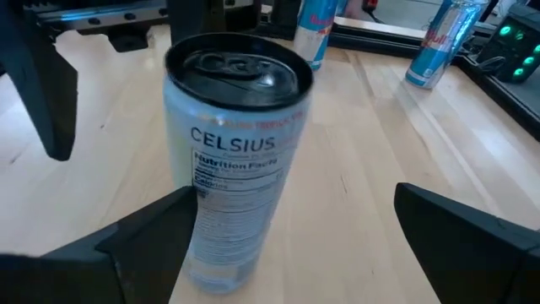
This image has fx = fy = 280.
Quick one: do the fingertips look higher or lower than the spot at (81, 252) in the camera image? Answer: In the camera image, the fingertips appear higher than the spot at (81, 252).
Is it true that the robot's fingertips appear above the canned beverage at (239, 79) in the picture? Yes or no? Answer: No.
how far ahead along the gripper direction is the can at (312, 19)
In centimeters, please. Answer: Looks like 32.7 centimeters.
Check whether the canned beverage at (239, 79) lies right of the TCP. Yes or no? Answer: no
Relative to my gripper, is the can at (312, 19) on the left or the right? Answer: Easy: right.
